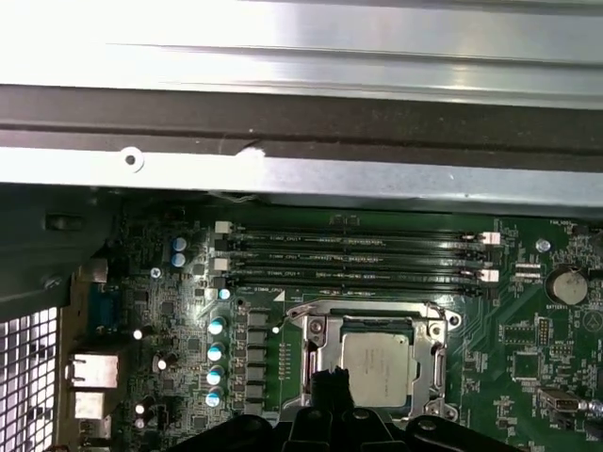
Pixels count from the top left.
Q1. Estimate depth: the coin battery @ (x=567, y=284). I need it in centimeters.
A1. Maybe 21.6 centimeters.

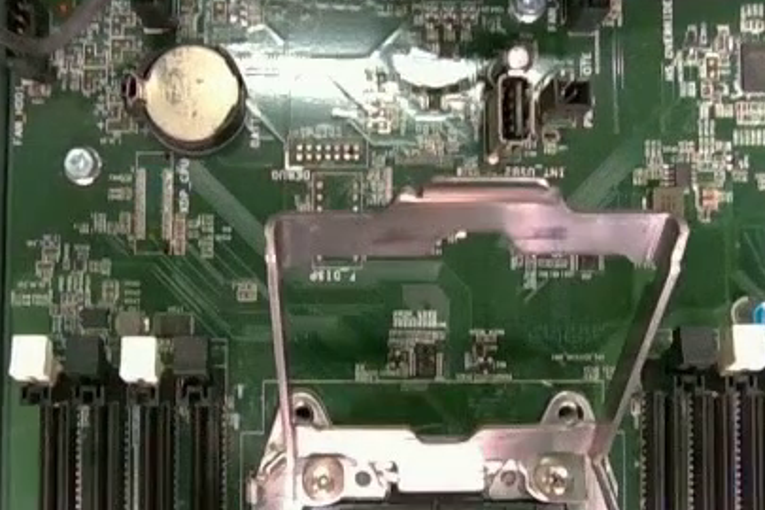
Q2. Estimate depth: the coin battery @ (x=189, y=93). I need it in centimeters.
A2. Maybe 15.4 centimeters.

